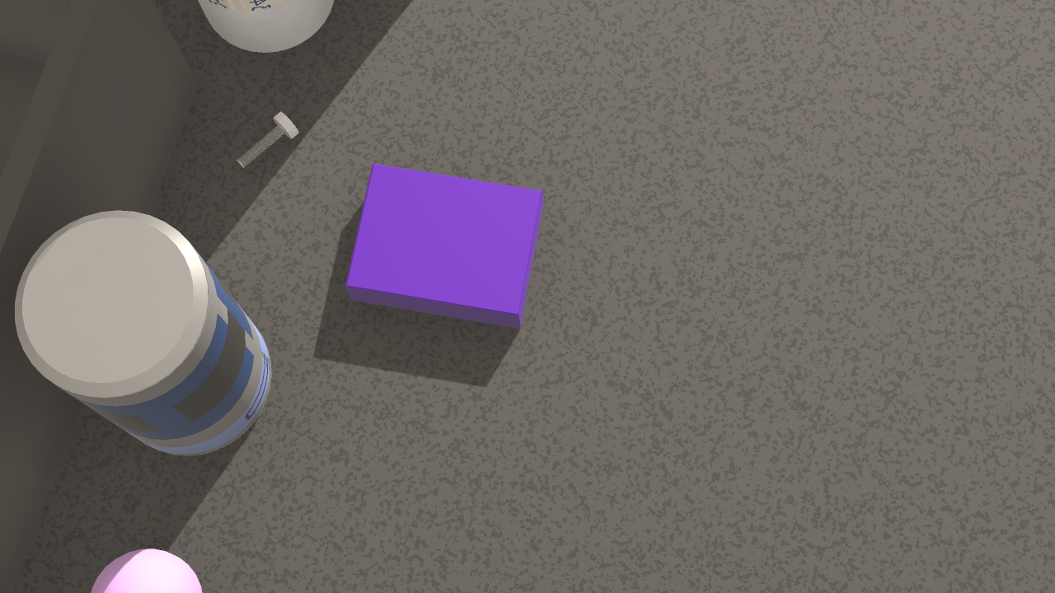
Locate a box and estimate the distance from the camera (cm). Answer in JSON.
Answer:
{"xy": [445, 245], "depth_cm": 60.5}

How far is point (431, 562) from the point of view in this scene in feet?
1.94

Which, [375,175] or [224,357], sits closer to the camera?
[224,357]

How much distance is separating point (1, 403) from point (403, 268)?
16.4cm

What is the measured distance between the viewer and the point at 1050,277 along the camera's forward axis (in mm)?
618

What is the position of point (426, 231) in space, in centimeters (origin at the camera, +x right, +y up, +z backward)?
(-4.2, 2.7, -60.7)

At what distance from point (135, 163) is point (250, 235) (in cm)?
5.7

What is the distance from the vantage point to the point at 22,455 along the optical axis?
22.31 inches

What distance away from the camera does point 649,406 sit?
1.990ft

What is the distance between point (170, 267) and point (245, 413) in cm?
10.5

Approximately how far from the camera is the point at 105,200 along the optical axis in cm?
58.2

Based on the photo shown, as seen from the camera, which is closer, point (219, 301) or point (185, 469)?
point (219, 301)

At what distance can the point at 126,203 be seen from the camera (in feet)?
1.98

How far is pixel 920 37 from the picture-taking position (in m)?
0.65

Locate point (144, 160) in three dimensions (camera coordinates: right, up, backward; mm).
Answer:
(-159, 57, -612)

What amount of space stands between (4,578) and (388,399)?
0.17m

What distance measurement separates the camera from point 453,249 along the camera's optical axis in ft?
1.98

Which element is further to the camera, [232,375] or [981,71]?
[981,71]
